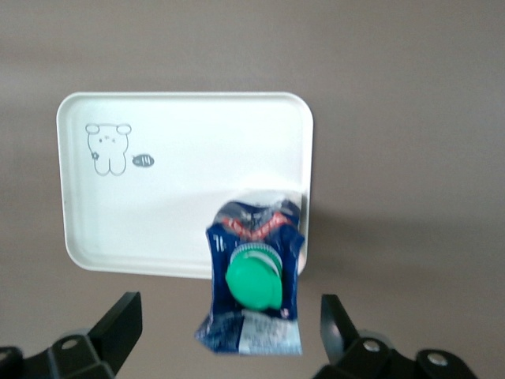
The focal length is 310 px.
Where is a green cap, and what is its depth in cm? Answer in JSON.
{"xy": [255, 268], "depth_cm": 19.0}
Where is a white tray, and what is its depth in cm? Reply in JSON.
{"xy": [144, 189], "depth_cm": 37.3}
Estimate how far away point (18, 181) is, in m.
0.394
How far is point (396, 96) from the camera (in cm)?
33.3
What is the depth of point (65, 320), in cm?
41.5
